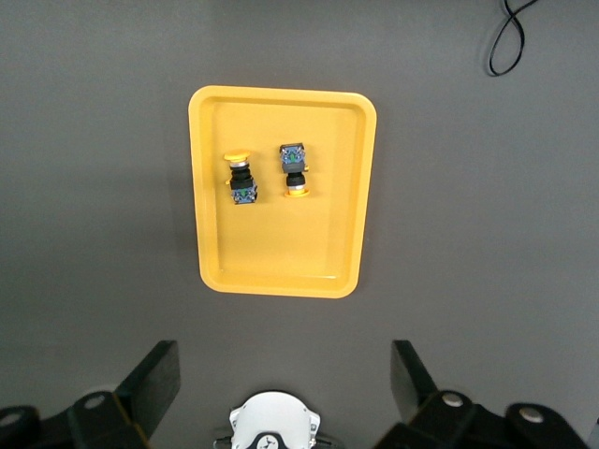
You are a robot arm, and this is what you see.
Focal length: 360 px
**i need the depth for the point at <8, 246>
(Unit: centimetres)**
About 63.6 centimetres

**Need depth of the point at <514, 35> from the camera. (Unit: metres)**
About 0.489 metres

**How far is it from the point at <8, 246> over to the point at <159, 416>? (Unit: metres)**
About 0.690 metres

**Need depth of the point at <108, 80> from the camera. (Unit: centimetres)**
About 52.8 centimetres

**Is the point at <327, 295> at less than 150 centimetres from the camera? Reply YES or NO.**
YES

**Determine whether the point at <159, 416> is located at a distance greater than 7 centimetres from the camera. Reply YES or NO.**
YES

